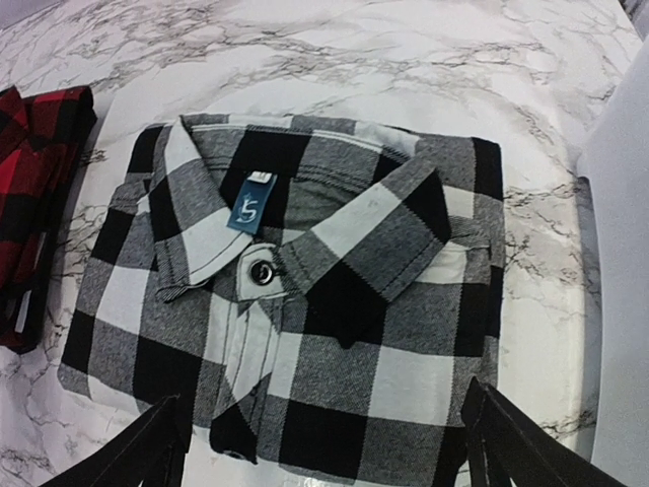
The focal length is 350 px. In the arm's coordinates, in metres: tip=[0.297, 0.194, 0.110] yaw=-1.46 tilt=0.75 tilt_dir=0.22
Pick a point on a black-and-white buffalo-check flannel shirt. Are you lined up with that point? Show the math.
Black-and-white buffalo-check flannel shirt: at (330, 372)
Going straight down, the gripper lands at: (332, 390)
Gap right in the image ≈ -0.001 m
Gap up in the image ≈ 0.008 m
Image right, in the arm's axes = (cos(yaw), sin(yaw)) = (cos(-1.46), sin(-1.46)) = (0.111, -0.994)
Image up, in the arm's axes = (-sin(yaw), cos(yaw)) = (0.994, 0.111)
Move = gap right · image right + gap up · image up = -0.001 · (0.111, -0.994) + 0.008 · (0.994, 0.111) = (0.008, 0.002) m
Goal = tip + move = (0.297, 0.194) + (0.008, 0.002) = (0.305, 0.196) m
Length of the move = √(0.008² + 0.002²) = 0.008 m
Lined up (within 0.02 m)? 0.008 < 0.02, so yes
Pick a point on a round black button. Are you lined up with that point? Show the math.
Round black button: at (262, 273)
Going straight down, the gripper lands at: (332, 390)
Gap right in the image ≈ -0.033 m
Gap up in the image ≈ 0.056 m
Image right, in the arm's axes = (cos(yaw), sin(yaw)) = (cos(-1.46), sin(-1.46)) = (0.111, -0.994)
Image up, in the arm's axes = (-sin(yaw), cos(yaw)) = (0.994, 0.111)
Move = gap right · image right + gap up · image up = -0.033 · (0.111, -0.994) + 0.056 · (0.994, 0.111) = (0.052, 0.039) m
Goal = tip + move = (0.297, 0.194) + (0.052, 0.039) = (0.349, 0.233) m
Length of the move = √(0.052² + 0.039²) = 0.065 m
Lined up (within 0.02 m)? 0.065 ≥ 0.02, so no
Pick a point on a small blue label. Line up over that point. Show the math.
Small blue label: at (250, 202)
Going straight down, the gripper lands at: (332, 390)
Gap right in the image ≈ -0.038 m
Gap up in the image ≈ 0.092 m
Image right, in the arm's axes = (cos(yaw), sin(yaw)) = (cos(-1.46), sin(-1.46)) = (0.111, -0.994)
Image up, in the arm's axes = (-sin(yaw), cos(yaw)) = (0.994, 0.111)
Move = gap right · image right + gap up · image up = -0.038 · (0.111, -0.994) + 0.092 · (0.994, 0.111) = (0.087, 0.048) m
Goal = tip + move = (0.297, 0.194) + (0.087, 0.048) = (0.384, 0.242) m
Length of the move = √(0.087² + 0.048²) = 0.099 m
Lined up already (within 0.02 m)? 0.099 ≥ 0.02, so no
